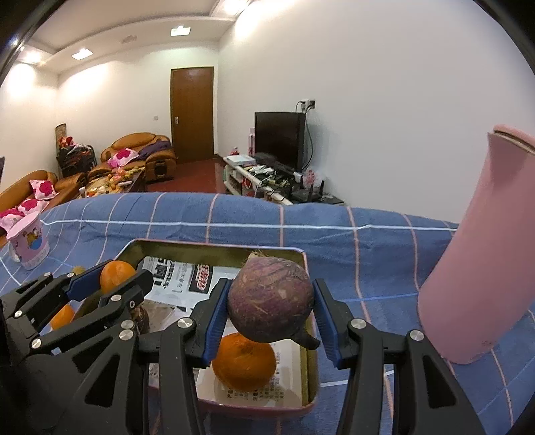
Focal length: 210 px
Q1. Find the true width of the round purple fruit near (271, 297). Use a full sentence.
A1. The width across the round purple fruit near (271, 297) works out to 0.042 metres.

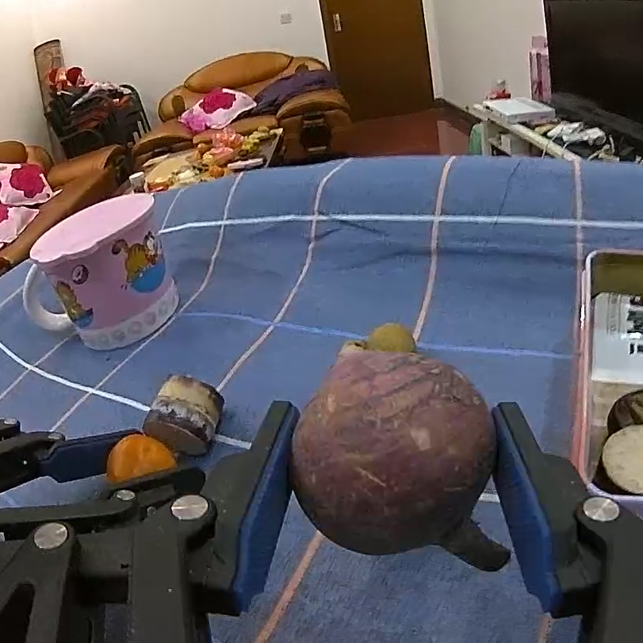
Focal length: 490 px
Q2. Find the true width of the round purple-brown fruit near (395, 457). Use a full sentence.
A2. The width across the round purple-brown fruit near (395, 457) works out to 0.042 metres.

